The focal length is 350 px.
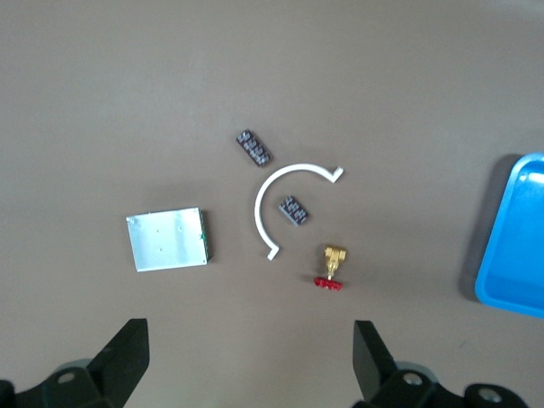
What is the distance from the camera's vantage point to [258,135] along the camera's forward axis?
1.987ft

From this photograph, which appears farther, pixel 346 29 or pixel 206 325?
pixel 206 325

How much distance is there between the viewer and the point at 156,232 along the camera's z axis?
60.0cm

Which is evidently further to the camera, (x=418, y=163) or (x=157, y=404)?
(x=157, y=404)

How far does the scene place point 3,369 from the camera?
695 mm

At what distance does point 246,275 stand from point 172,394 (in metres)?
0.289

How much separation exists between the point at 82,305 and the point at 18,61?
0.459 m

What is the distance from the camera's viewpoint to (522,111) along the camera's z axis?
22.49 inches

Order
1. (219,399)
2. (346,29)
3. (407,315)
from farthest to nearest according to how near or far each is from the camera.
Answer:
(219,399)
(407,315)
(346,29)

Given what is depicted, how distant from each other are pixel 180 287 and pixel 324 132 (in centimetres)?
38.4

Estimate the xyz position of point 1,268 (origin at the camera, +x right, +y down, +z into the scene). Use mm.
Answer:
(-523, 124, 667)

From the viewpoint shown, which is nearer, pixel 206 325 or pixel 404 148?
pixel 404 148

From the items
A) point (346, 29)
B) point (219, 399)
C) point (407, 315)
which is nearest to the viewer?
point (346, 29)

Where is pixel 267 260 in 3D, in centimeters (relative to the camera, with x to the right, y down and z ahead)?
(-0.8, 10.2, 63.2)

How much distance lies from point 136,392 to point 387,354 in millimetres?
718

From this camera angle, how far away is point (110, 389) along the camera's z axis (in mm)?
117

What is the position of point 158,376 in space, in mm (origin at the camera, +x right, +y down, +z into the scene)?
(-222, 338, 675)

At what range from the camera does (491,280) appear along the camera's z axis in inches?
23.78

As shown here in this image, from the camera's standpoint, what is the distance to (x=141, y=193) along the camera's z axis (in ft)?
2.073

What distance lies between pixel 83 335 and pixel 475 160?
2.597ft

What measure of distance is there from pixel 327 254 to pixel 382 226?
0.109 m

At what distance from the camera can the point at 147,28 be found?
0.596 meters

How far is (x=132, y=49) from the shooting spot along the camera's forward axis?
60.2cm
